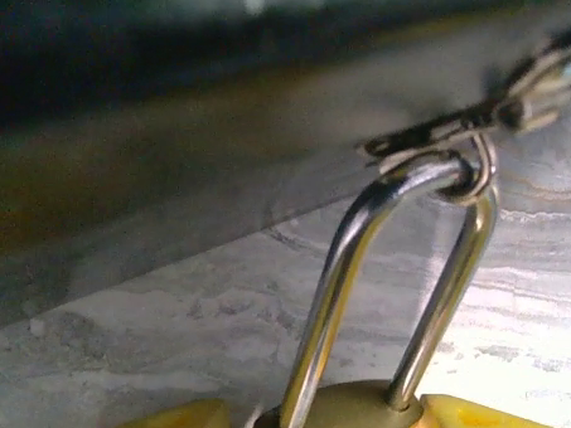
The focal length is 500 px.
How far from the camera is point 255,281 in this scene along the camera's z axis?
103 mm

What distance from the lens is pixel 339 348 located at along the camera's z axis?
10.6 cm

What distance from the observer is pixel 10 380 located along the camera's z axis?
8.5 cm

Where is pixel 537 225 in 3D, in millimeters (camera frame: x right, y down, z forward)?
(69, 3, 132)

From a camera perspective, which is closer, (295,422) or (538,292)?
(295,422)

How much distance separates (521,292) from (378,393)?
6.3cm

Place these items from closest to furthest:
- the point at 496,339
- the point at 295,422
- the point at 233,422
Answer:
the point at 295,422
the point at 233,422
the point at 496,339

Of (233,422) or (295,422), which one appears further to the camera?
(233,422)

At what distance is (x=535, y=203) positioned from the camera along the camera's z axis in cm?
13.4

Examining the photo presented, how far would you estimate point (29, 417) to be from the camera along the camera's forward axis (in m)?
0.09

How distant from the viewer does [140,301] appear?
0.311 feet

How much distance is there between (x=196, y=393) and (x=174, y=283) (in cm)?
2.1

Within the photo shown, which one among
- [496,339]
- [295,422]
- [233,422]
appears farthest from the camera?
[496,339]

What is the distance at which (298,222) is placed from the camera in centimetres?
10.9

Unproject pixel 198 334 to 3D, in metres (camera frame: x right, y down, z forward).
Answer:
(-0.017, 0.024, 0.097)

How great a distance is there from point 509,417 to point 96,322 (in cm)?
7.3

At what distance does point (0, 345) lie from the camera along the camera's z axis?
0.282 feet

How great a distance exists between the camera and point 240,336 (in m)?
0.10

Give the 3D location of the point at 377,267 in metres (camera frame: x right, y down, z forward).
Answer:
(0.021, 0.012, 0.113)

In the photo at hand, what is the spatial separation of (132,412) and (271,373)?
0.03 metres

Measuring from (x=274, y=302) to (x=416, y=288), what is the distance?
0.04 metres

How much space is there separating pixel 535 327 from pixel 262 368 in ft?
0.24
